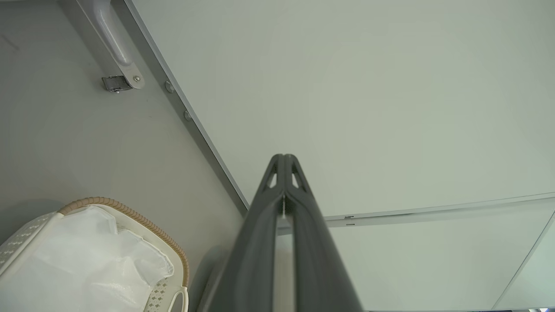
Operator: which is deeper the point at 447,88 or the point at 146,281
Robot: point at 447,88
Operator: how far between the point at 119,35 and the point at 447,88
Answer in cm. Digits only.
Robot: 78
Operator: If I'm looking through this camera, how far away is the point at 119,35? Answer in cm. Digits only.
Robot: 45
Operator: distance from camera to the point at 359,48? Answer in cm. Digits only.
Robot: 50
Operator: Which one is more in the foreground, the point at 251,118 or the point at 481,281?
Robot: point at 251,118
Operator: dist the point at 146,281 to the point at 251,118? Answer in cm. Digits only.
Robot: 48
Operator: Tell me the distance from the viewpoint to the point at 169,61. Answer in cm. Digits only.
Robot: 59
